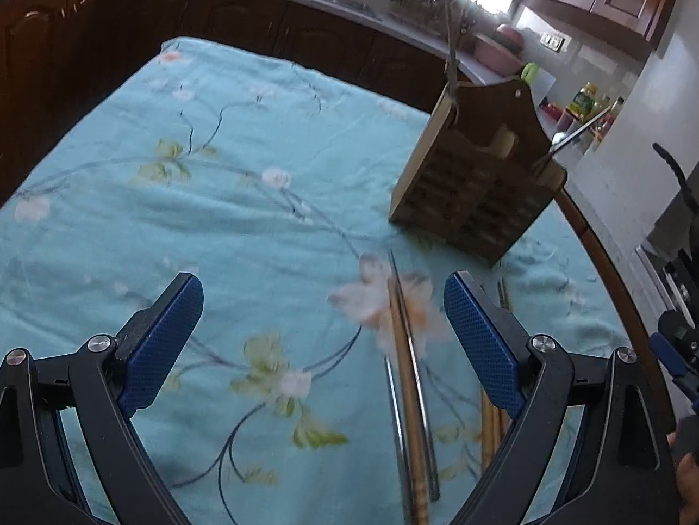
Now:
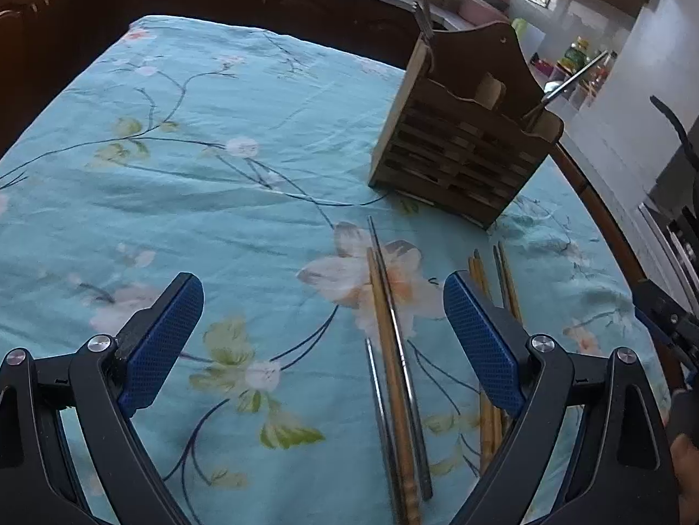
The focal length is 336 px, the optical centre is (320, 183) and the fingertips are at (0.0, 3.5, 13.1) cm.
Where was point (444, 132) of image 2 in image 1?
[460, 177]
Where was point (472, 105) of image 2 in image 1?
[487, 155]
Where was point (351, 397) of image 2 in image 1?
[372, 406]
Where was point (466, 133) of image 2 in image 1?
[480, 178]
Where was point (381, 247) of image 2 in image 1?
[400, 278]
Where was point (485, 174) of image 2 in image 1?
[493, 216]
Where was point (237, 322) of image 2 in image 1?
[274, 336]
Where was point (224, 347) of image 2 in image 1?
[262, 357]
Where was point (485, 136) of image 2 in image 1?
[496, 181]
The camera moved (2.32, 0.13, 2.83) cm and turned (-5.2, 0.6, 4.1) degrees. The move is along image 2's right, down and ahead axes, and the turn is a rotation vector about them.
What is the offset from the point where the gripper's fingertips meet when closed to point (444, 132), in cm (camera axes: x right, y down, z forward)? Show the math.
Same point in image 1: (460, 177)
Lens distortion: too large to triangulate
Depth ≈ 26.7 cm
Right of the camera ≈ 10.5 cm
Down from the camera ≈ -4.3 cm
Offset = (right, down, depth) − fingertips = (10.5, -4.3, 26.7) − (0.0, 3.5, 13.1) = (10.5, -7.8, 13.6) cm
Between the fingers? no
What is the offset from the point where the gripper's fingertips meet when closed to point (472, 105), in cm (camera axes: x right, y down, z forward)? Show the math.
Same point in image 1: (487, 155)
Lens distortion: too large to triangulate
Depth ≈ 24.6 cm
Right of the camera ≈ 12.3 cm
Down from the camera ≈ -6.2 cm
Offset = (right, down, depth) − fingertips = (12.3, -6.2, 24.6) − (0.0, 3.5, 13.1) = (12.3, -9.7, 11.5) cm
Between the fingers? no
